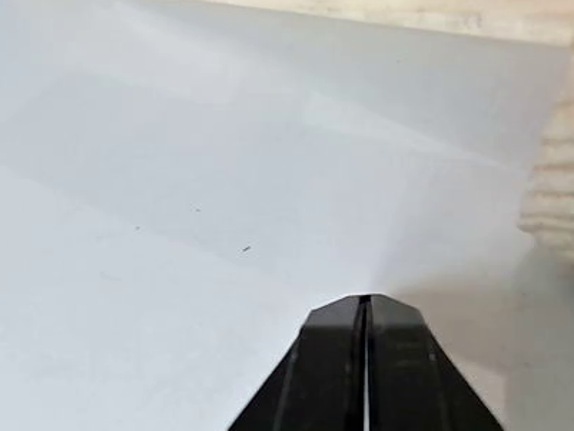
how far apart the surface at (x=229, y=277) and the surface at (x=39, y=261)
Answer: The surface at (x=229, y=277) and the surface at (x=39, y=261) sit about 65 millimeters from each other.
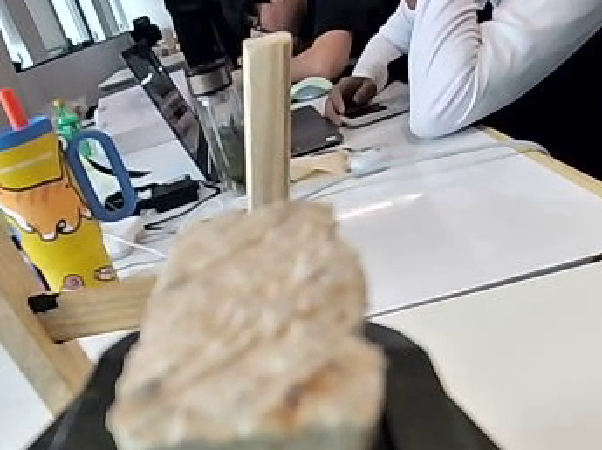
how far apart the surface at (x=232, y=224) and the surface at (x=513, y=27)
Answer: The surface at (x=232, y=224) and the surface at (x=513, y=27) sit about 762 millimeters from each other.
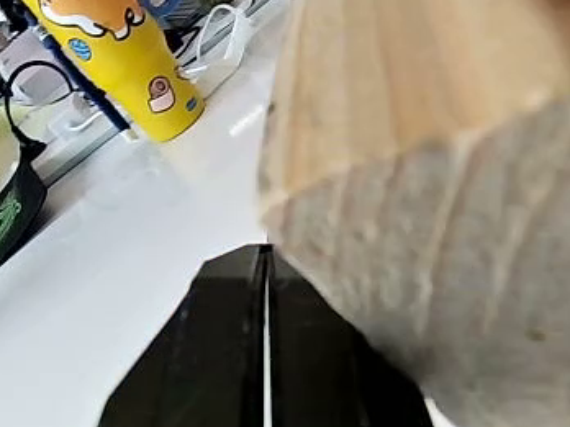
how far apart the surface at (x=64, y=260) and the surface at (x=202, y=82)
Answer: The surface at (x=64, y=260) and the surface at (x=202, y=82) sit about 245 millimeters from each other.
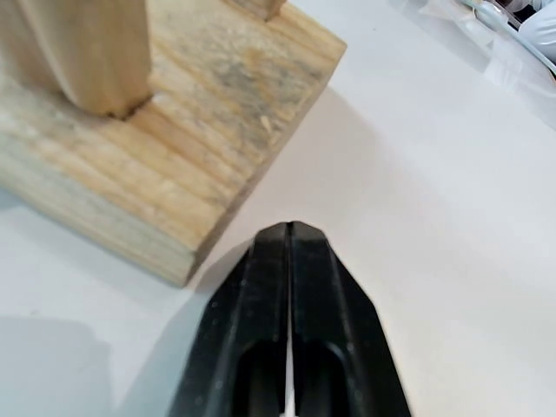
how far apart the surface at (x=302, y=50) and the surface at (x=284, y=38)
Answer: The surface at (x=302, y=50) and the surface at (x=284, y=38) sit about 9 millimeters from each other.
